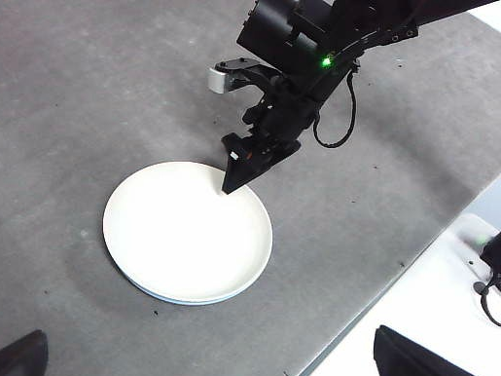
### How far does the arm still need to advance before the fingertips are even with the white plate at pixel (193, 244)?
39.4 centimeters

### State whether the white plate appears left or right of the gripper.
Left

